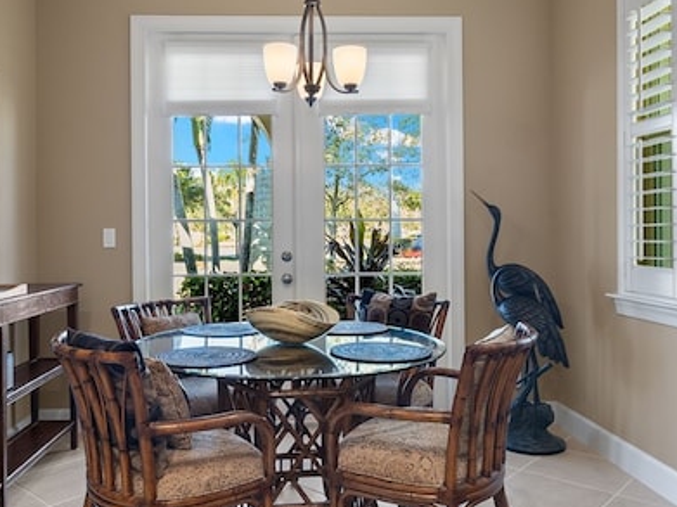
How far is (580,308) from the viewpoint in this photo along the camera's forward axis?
3718 millimetres

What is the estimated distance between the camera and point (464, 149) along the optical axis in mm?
3975

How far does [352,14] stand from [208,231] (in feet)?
5.46

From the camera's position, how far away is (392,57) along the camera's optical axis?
13.1ft

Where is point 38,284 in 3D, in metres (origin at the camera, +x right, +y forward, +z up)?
(-1.77, 3.49, -0.18)

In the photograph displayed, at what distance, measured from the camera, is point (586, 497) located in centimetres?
292

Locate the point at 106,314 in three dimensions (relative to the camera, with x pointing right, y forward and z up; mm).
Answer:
(-1458, 3745, -379)

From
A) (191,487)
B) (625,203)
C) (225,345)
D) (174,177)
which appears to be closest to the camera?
(191,487)

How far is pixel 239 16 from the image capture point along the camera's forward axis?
3776 mm

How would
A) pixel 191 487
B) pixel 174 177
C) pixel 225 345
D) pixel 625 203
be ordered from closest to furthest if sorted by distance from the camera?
1. pixel 191 487
2. pixel 225 345
3. pixel 625 203
4. pixel 174 177

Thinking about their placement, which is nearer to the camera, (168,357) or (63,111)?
(168,357)

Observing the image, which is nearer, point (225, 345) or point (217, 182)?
point (225, 345)

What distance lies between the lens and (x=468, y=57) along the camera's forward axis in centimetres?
397

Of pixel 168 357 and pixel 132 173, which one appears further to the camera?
pixel 132 173

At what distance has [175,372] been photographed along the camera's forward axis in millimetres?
2097

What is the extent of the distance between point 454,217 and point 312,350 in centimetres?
190

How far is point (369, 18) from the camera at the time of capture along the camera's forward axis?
3885 mm

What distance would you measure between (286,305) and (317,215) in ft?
4.66

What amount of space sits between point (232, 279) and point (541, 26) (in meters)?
2.58

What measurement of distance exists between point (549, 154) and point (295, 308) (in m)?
2.29

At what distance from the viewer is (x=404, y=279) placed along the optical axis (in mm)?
4092

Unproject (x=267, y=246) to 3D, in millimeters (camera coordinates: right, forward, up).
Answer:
(-468, 3955, 47)

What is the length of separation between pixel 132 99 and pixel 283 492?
2.48 metres
